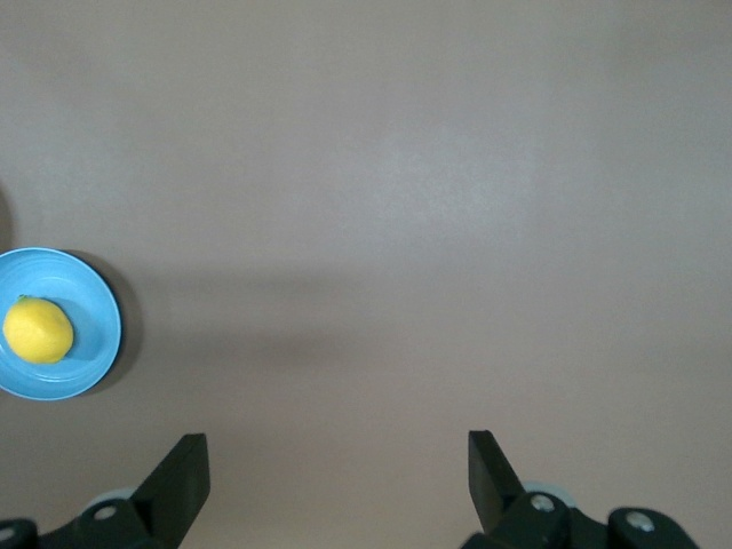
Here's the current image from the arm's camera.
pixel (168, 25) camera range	54.2 cm
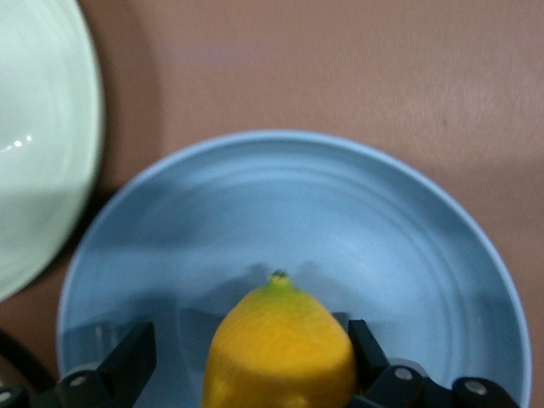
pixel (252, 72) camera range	15.0 cm
